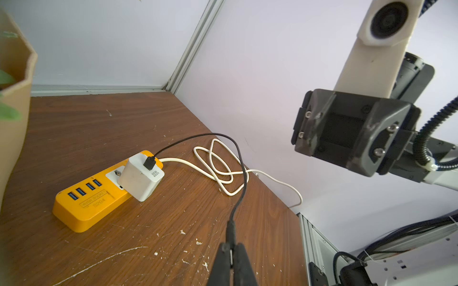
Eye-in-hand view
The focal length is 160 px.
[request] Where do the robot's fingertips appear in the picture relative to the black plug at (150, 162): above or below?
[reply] below
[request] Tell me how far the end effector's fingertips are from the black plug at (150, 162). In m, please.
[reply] 0.185
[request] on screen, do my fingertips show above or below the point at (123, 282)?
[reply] above
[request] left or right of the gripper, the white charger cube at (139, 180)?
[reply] left
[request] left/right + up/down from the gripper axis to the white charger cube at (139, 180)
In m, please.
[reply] left 0.132, down 0.049
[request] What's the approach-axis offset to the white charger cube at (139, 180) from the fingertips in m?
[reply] 0.132
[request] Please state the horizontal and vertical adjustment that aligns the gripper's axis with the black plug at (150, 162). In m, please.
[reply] left 0.115, down 0.027
